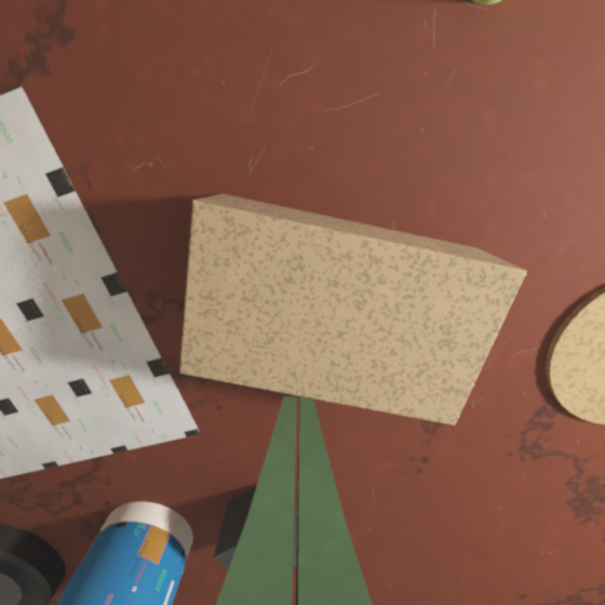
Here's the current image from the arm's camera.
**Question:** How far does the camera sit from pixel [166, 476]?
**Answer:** roughly 23.9 cm

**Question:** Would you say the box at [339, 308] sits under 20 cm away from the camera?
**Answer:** yes

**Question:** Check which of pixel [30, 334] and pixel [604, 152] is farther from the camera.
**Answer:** pixel [30, 334]

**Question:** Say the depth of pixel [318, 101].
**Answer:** roughly 15.1 cm

